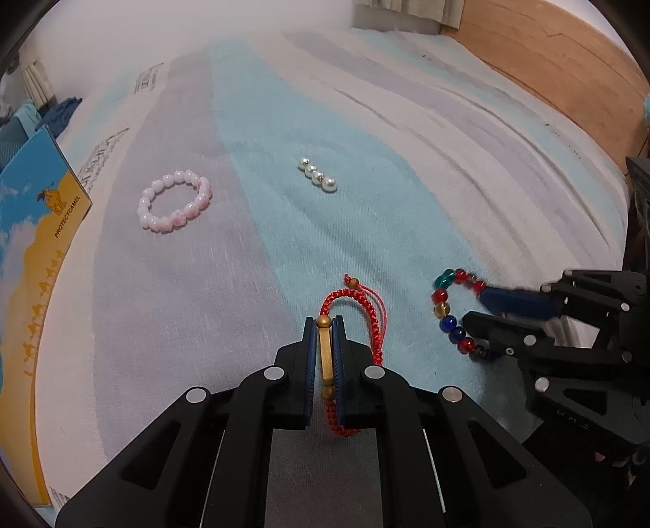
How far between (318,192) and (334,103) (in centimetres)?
19.9

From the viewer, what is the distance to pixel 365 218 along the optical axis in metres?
0.173

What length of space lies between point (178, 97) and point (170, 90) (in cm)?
11.3

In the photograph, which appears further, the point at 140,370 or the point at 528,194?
the point at 528,194

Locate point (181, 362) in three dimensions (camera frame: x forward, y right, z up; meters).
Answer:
(0.115, -0.079, -0.053)

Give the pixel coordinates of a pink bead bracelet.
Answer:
(176, 201)

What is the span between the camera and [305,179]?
7.52 inches

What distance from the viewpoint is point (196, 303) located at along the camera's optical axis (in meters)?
0.134

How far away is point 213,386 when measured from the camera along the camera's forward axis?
0.111 meters

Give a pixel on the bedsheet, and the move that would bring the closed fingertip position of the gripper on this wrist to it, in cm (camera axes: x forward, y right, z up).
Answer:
[252,264], offset (2.0, -4.4, 3.6)

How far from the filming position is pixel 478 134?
0.268 meters

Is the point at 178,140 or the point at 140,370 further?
the point at 178,140

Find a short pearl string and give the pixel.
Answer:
[318, 176]

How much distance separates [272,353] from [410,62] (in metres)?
0.863

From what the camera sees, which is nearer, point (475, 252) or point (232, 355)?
point (232, 355)

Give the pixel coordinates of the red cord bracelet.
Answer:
[371,312]

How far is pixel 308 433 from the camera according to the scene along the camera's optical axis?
0.101m

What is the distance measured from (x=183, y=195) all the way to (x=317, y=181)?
0.378 ft

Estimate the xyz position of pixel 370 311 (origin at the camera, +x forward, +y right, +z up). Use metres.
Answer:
(0.134, 0.026, -0.024)

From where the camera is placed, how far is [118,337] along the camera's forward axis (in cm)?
11.6

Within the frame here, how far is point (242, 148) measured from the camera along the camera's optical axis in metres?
0.219
